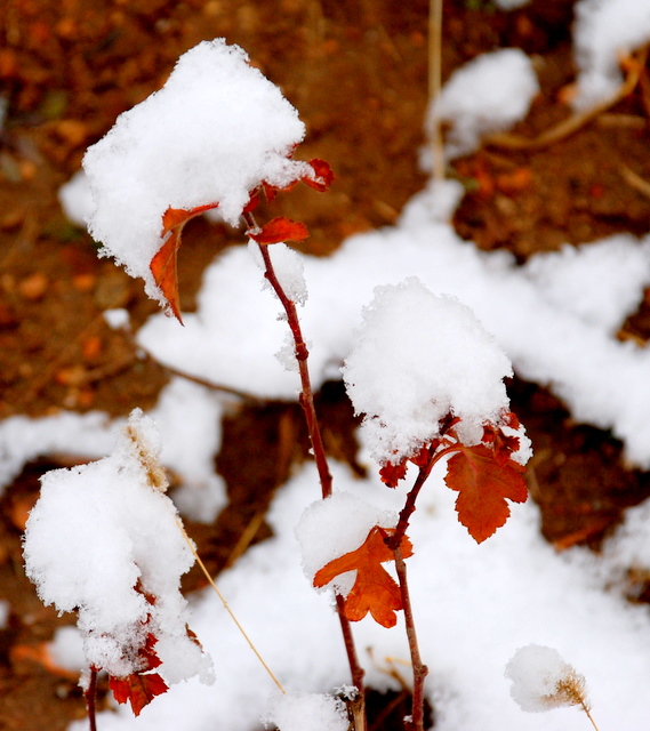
When the red leaf @ (x=170, y=252) and the snow clump @ (x=115, y=557) are compared by distance to the camera, the closer is the red leaf.
As far as I can tell, the lobed leaf @ (x=369, y=578) is 0.31 m from the camera.
The thin branch @ (x=318, y=450) has a depth from the camera of 0.34 m.
The snow clump @ (x=115, y=557) measures 0.06 m across.
The breadth of the lobed leaf @ (x=369, y=578) is about 0.03 m.
